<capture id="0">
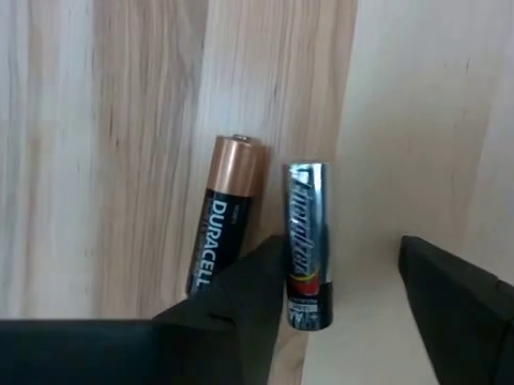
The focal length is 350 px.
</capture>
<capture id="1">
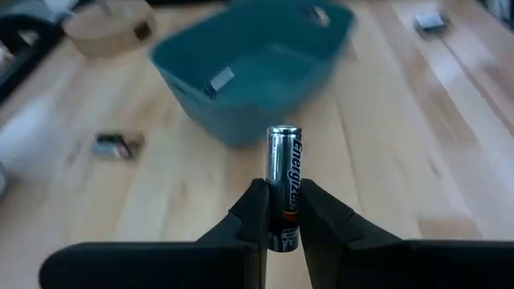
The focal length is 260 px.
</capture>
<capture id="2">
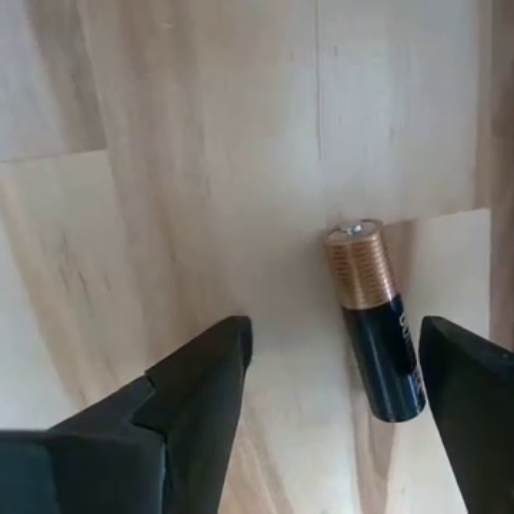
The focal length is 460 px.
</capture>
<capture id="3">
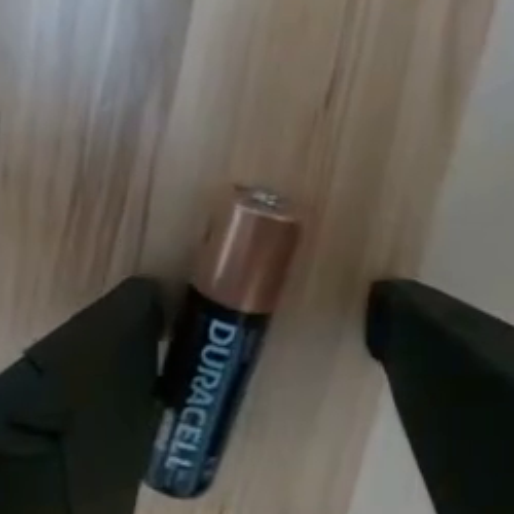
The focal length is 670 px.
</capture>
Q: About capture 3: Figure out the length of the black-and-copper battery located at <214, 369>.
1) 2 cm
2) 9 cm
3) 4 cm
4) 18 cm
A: 3
